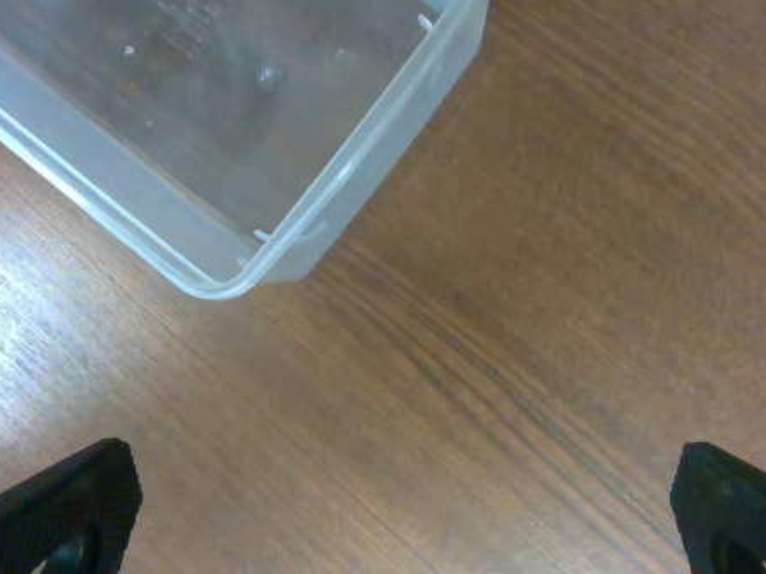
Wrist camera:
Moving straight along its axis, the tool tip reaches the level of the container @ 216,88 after 0.252 m.
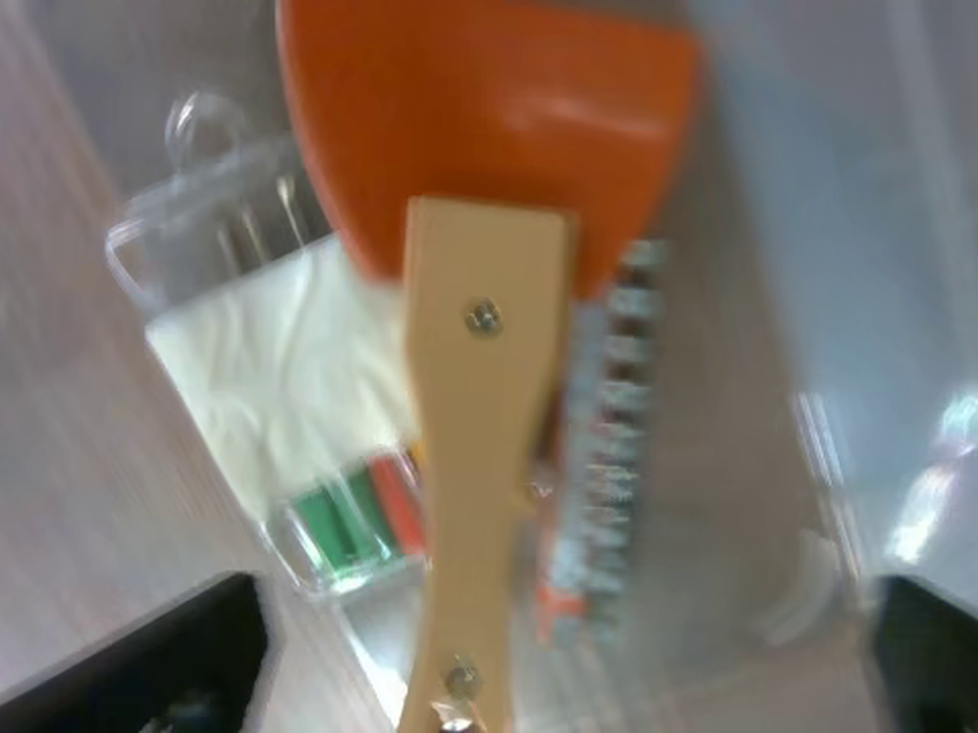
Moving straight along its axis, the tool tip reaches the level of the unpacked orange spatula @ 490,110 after 0.088 m.
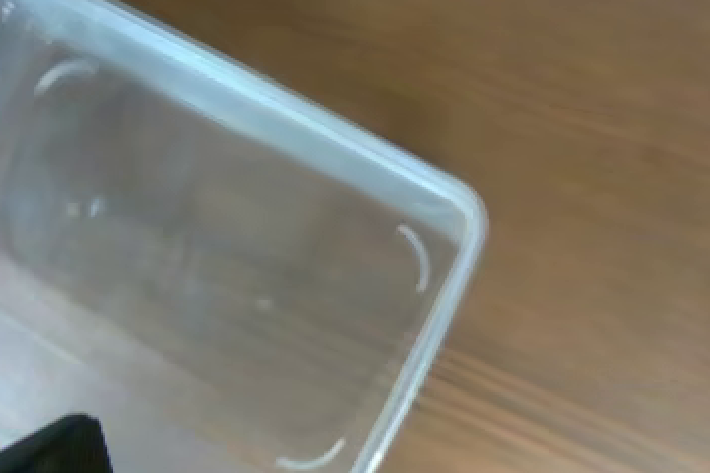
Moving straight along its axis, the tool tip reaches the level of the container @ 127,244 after 0.278 m.
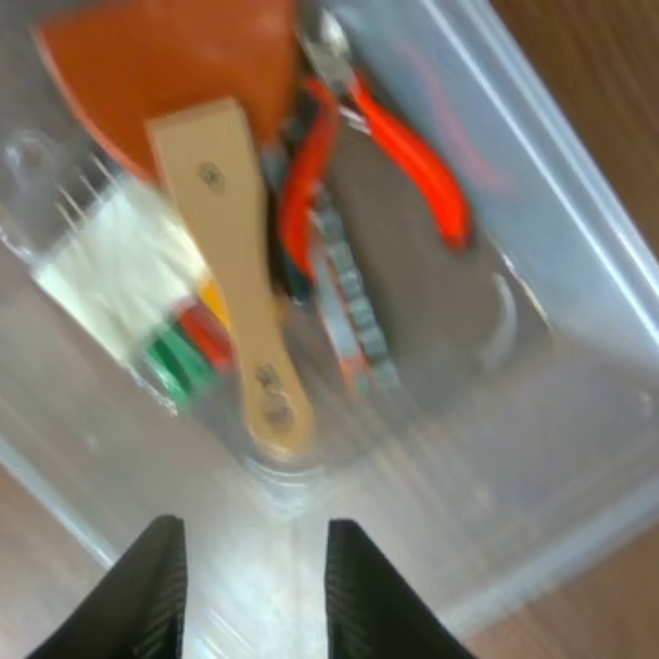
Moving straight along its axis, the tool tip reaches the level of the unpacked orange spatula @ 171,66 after 0.169 m.
